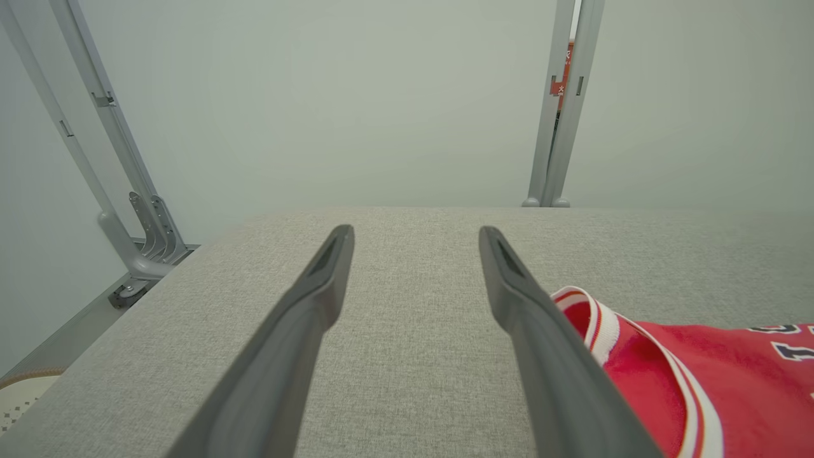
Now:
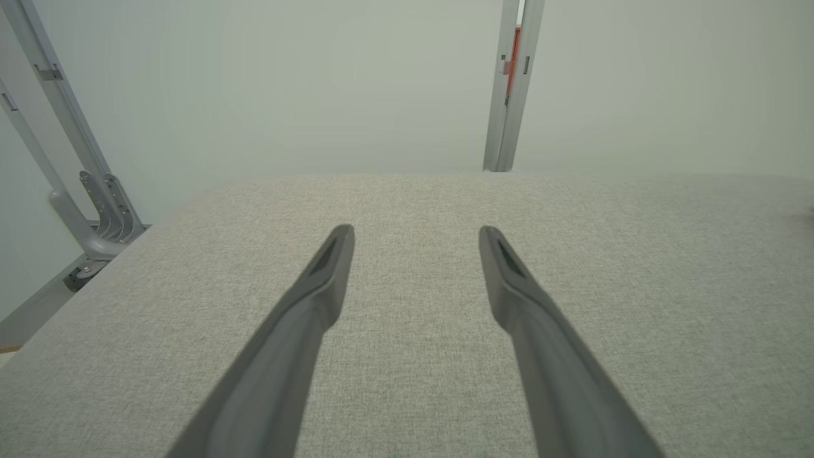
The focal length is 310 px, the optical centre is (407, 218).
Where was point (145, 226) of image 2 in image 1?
[188, 247]
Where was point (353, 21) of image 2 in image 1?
[393, 45]
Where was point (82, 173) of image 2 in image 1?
[132, 194]
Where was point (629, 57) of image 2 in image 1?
[701, 75]
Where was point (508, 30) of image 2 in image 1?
[560, 46]
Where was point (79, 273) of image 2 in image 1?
[122, 292]
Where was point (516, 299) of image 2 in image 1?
on the gripper
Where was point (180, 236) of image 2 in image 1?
[204, 280]
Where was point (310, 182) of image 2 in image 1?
[343, 218]
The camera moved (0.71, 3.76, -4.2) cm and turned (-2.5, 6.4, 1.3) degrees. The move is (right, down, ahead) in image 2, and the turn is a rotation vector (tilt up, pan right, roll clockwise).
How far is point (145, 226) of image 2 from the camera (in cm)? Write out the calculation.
Same point in image 1: (188, 247)
Lens distortion: too large to triangulate
Estimated depth ≈ 87.0 cm
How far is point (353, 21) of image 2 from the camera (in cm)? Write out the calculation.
Same point in image 1: (393, 45)
Lens distortion: small
Without the rotation = (393, 45) rotated by (2.5, -6.4, -1.3) degrees = (353, 25)
Disparity in y = 25 - 21 = 4 px, too small to triangulate
Estimated depth ≈ 60.9 cm
